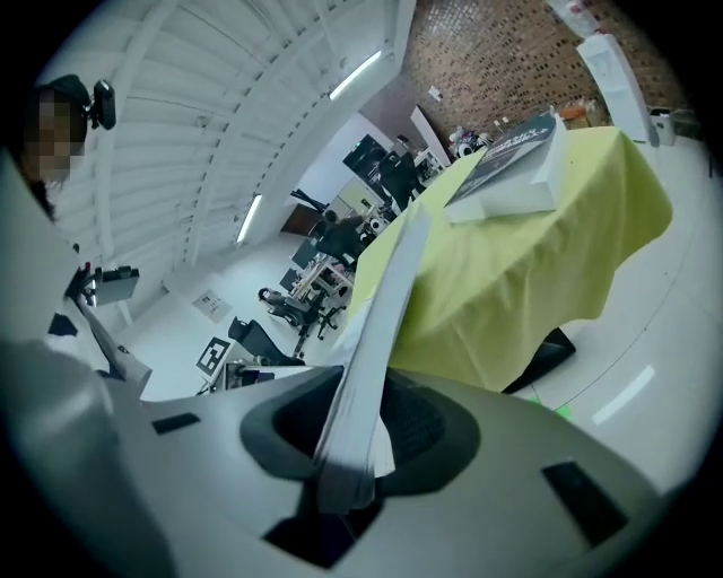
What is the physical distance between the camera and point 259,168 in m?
2.743

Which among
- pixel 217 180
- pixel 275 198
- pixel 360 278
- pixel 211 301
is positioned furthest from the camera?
pixel 275 198

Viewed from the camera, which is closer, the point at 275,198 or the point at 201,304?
the point at 201,304

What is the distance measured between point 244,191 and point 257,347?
331.0cm

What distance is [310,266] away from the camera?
3490 mm

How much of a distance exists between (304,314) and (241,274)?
232.5cm

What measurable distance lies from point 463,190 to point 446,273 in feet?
0.506

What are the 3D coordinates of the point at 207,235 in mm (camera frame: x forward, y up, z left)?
(2749, 1068, 3163)

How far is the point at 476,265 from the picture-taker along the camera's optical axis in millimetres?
183

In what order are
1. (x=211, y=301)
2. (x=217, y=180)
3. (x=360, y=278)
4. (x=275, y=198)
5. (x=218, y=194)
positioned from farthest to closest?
(x=275, y=198) > (x=211, y=301) > (x=218, y=194) > (x=217, y=180) > (x=360, y=278)

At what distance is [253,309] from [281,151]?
11.069 ft

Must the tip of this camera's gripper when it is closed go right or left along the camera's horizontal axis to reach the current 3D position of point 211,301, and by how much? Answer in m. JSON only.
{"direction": "left", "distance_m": 2.830}

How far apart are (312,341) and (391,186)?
114.50 inches

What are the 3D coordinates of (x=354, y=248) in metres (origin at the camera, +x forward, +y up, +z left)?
(2.284, 0.518, 0.091)

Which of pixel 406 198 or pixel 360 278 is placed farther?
pixel 406 198

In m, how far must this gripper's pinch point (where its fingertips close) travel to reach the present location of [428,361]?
0.148

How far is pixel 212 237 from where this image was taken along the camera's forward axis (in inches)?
117.48

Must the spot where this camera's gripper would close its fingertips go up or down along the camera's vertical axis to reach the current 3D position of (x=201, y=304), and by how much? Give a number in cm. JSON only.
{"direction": "down", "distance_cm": 26.3}

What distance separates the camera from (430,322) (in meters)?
0.192

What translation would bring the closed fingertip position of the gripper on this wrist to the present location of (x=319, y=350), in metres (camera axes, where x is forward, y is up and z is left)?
(2.683, -1.036, 0.707)

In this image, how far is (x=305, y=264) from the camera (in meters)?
3.649

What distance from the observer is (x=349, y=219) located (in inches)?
88.18

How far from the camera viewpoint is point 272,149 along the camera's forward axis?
259.9cm

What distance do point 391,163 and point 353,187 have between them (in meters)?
4.667

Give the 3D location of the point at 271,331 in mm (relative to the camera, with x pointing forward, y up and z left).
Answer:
(3223, -908, 1826)

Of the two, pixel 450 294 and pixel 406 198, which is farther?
pixel 406 198

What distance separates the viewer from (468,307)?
0.552 feet
